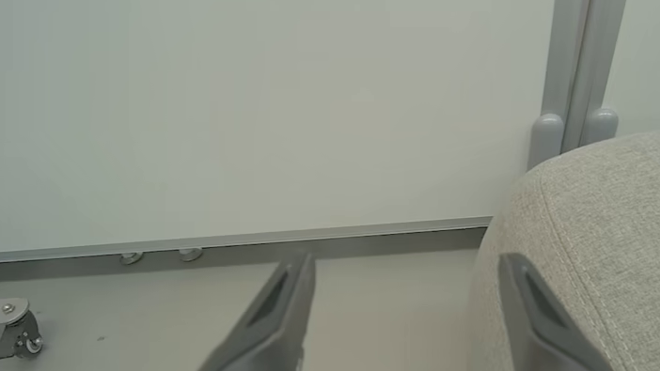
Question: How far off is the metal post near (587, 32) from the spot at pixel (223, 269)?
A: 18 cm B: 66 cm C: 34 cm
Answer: B

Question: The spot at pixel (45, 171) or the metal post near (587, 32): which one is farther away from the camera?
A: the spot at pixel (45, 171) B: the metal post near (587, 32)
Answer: A

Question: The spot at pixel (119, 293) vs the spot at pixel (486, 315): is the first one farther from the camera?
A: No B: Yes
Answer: B

